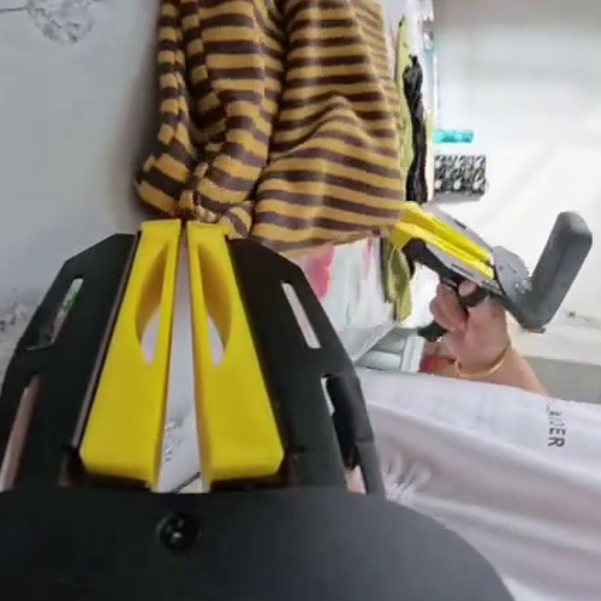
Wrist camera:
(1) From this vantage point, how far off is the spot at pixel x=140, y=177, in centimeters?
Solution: 15cm from the camera.
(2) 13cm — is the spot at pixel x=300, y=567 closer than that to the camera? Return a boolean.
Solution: True
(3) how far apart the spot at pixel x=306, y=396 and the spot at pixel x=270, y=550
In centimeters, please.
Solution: Somewhere around 3cm.
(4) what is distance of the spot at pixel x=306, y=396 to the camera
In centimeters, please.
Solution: Close to 8cm.
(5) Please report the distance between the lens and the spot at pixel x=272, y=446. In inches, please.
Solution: The depth is 3in.
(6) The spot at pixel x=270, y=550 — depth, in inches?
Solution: It's about 2in away.
